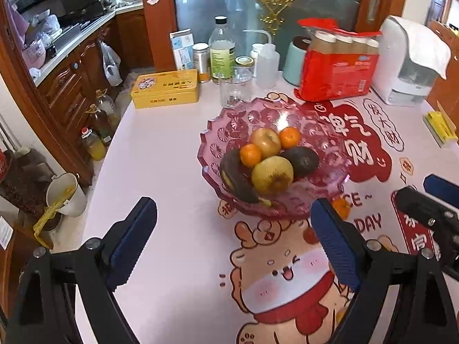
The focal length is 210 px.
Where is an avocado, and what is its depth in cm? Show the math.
Position in the image: (302, 161)
Edge pixels: (295, 146), (309, 174)
Apparent size = √((309 - 295)² + (174 - 146)²) = 31 px
Actual size ≈ 5.8 cm
Depth = focal length · actual size / apparent size = 210 · 5.8 / 31 = 39.3 cm
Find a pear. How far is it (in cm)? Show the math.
Position in the image: (272, 175)
Edge pixels: (262, 160), (282, 192)
Apparent size = √((282 - 262)² + (192 - 160)²) = 38 px
Actual size ≈ 6.5 cm
Depth = focal length · actual size / apparent size = 210 · 6.5 / 38 = 35.9 cm
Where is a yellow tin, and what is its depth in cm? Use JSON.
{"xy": [165, 88], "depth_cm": 52.9}
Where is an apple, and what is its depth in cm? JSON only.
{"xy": [266, 142], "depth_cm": 39.1}
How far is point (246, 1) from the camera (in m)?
0.539
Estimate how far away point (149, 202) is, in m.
0.103
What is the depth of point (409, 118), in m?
0.541
